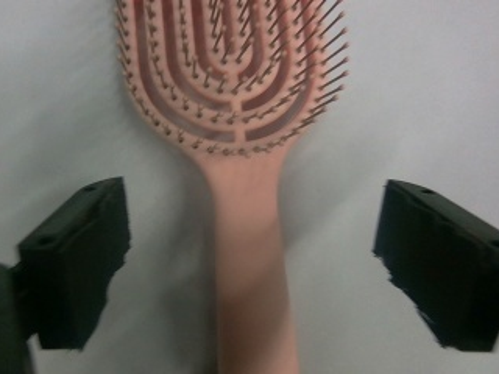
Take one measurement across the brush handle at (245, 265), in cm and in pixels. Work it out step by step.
Actual size ≈ 2.2 cm
Edge pixels: (215, 268), (284, 263)
Size in pixels = √((284 - 215)² + (268 - 263)²) = 69 px
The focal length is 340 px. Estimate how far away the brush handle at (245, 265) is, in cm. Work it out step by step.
Distance from the camera = focal length × actual size / size in pixels = 340 × 2.2 / 69 = 10.8 cm
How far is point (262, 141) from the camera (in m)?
0.11
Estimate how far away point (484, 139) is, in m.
0.14
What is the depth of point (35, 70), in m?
0.12
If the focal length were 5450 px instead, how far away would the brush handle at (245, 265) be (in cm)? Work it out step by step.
Distance from the camera = focal length × actual size / size in pixels = 5450 × 2.2 / 69 = 173.8 cm
